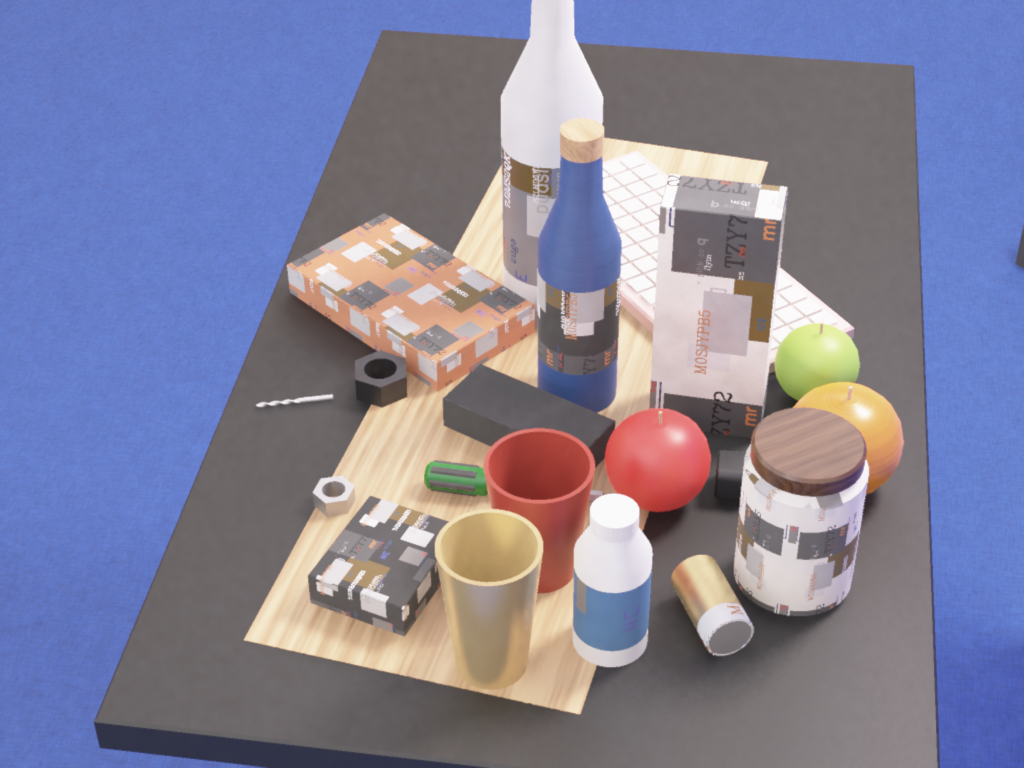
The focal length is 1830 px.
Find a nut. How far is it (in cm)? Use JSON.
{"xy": [380, 379], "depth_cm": 137.0}
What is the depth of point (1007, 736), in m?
2.138
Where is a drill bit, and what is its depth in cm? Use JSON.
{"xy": [297, 400], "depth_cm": 138.0}
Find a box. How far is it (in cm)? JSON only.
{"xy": [716, 300], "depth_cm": 127.3}
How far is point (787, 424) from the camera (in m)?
1.171
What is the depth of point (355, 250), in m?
1.483
